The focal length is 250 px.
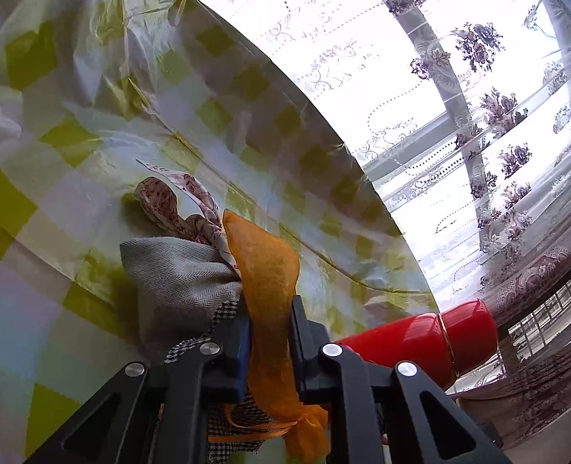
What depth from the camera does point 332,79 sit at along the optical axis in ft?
1.651

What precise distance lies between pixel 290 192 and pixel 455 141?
0.547m

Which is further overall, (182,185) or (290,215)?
(290,215)

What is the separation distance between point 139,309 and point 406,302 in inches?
22.15

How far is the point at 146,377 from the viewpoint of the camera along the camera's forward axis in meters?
0.059

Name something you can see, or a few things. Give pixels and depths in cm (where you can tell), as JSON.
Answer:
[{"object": "yellow-checked plastic cloth", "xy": [23, 209]}, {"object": "orange mesh pouch", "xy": [269, 273]}, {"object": "grey herringbone pouch", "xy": [176, 281], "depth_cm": 15.3}, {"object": "floral cloth", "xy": [162, 202], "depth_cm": 20.4}]

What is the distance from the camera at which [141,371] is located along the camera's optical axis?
0.195 ft

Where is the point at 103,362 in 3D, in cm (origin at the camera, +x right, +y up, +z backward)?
(-11.5, -8.4, -11.1)

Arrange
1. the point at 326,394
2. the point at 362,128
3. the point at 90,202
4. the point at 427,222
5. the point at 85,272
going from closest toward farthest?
the point at 326,394 < the point at 85,272 < the point at 90,202 < the point at 362,128 < the point at 427,222

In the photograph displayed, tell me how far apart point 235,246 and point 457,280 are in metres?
1.300

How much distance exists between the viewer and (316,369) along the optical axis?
0.237ft

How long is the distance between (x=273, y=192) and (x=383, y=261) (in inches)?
13.87

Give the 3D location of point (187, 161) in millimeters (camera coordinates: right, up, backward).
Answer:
(-129, 94, -301)

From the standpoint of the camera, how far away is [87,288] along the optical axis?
5.03 inches

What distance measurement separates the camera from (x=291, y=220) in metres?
0.458

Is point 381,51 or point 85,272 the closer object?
point 85,272

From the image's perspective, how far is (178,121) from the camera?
1.009 ft

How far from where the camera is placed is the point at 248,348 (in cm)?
8.4
